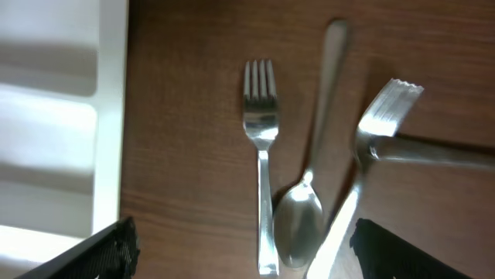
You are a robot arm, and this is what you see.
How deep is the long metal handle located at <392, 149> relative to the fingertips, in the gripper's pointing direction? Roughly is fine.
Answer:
4 in.
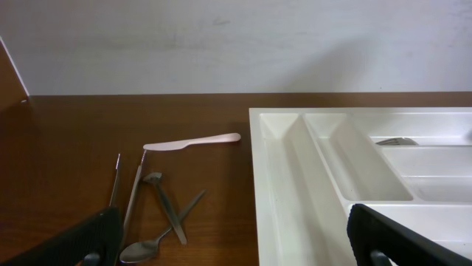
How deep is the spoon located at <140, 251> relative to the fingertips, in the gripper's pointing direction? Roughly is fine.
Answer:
4 in.
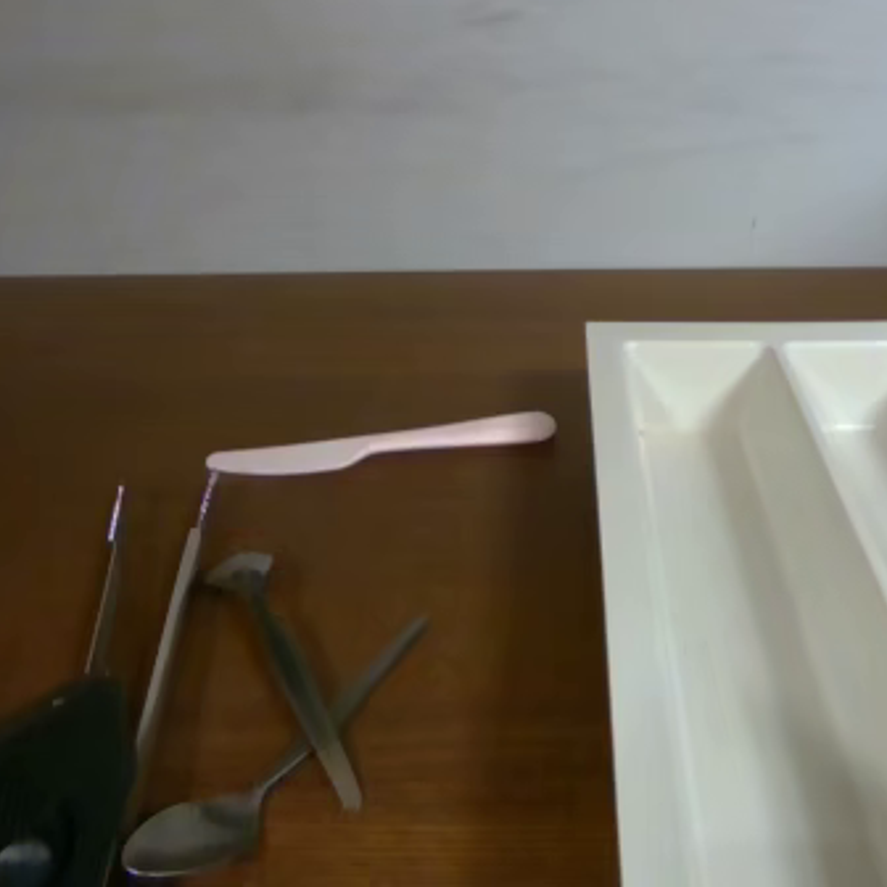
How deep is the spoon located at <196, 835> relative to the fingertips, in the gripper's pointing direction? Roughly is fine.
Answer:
4 in.
